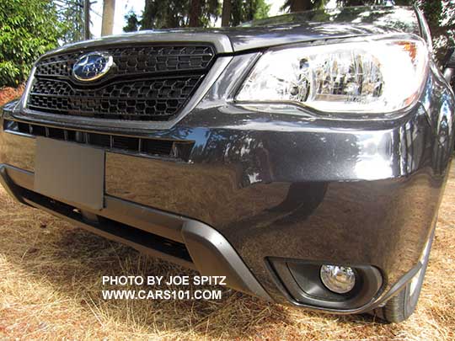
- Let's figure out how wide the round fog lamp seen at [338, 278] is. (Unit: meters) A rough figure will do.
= 0.10
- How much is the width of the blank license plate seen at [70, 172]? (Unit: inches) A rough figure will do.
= 11
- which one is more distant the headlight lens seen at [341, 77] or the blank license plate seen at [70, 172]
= blank license plate
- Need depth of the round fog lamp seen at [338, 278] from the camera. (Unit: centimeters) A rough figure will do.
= 139
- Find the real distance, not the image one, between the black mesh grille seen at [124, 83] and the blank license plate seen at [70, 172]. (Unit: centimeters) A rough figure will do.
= 35
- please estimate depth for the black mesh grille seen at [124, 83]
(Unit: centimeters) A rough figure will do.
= 160
